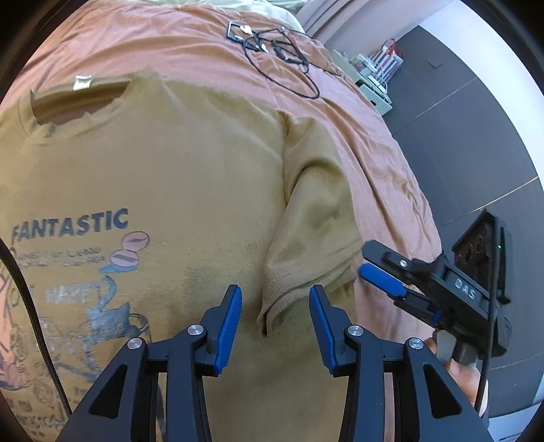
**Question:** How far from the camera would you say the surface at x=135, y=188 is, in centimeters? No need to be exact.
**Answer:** I'd say 13 cm.

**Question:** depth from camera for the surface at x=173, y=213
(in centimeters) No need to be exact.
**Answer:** Looks like 14 cm.

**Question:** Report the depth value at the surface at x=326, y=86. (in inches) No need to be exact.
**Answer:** Depth: 15 in.

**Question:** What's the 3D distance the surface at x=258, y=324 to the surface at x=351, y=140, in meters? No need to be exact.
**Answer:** It comes to 0.33 m.

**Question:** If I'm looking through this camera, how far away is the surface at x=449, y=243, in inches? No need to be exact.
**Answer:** Around 40 in.

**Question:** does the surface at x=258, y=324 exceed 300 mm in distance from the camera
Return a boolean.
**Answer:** false

